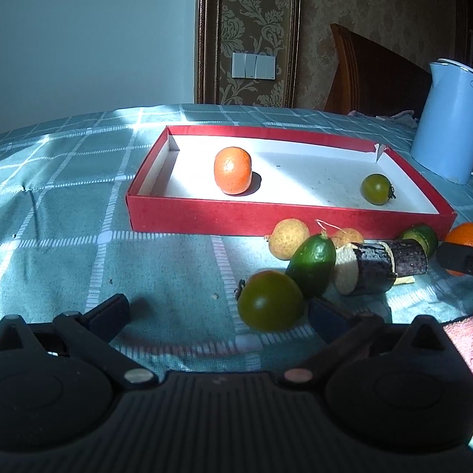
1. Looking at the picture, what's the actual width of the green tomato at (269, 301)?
That'd be about 3.6 cm.
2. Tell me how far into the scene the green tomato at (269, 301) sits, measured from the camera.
Estimated at 13.1 cm.
